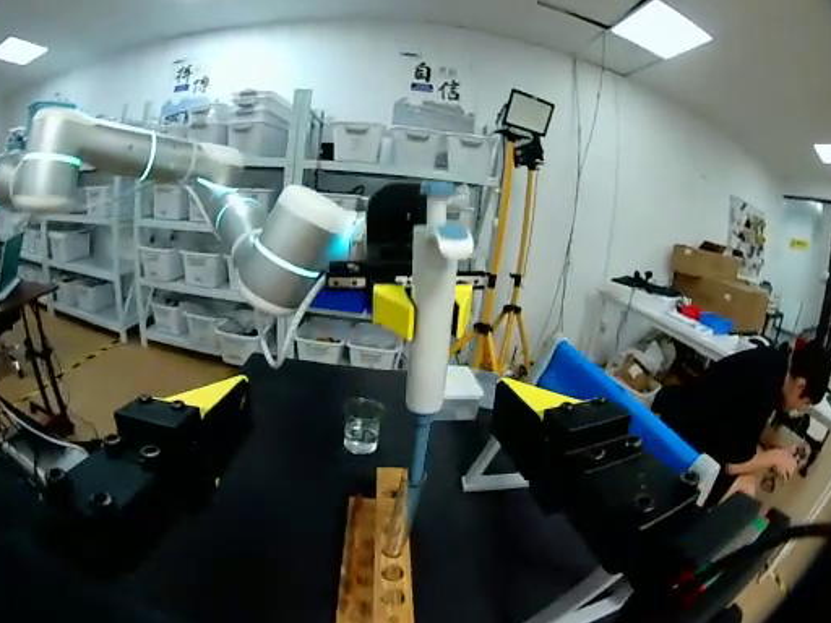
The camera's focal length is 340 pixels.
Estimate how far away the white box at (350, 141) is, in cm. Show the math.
Actual size ≈ 26.4 cm
Endpoints: (333, 141), (380, 141)
Size in the image = 380 - 333 = 47 px
Distance = focal length × actual size / size in the image = 340 × 26.4 / 47 = 191.0 cm
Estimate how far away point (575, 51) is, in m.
2.05
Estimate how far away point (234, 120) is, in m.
1.83
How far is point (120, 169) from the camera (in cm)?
49.6
